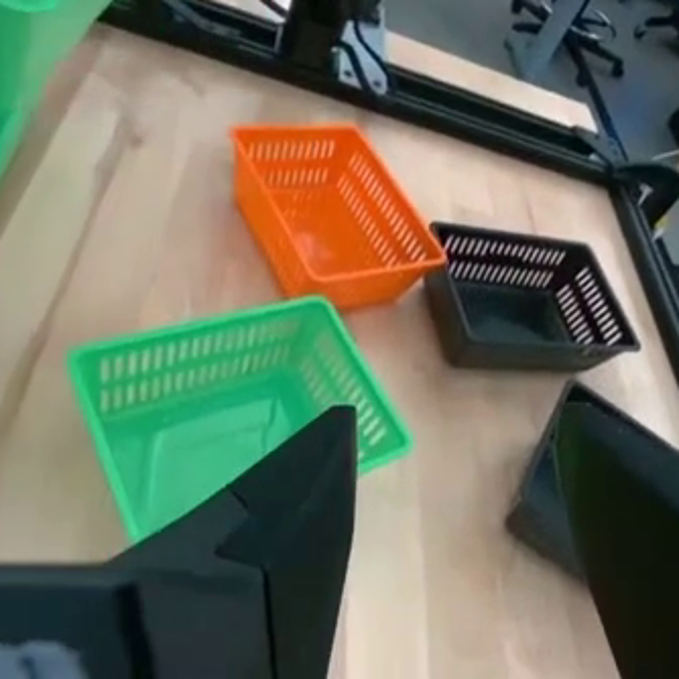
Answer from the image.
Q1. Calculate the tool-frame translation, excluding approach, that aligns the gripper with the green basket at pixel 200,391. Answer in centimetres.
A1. left by 12.3 cm, down by 12.1 cm

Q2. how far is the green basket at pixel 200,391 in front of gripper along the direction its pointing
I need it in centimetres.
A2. 25.3 cm

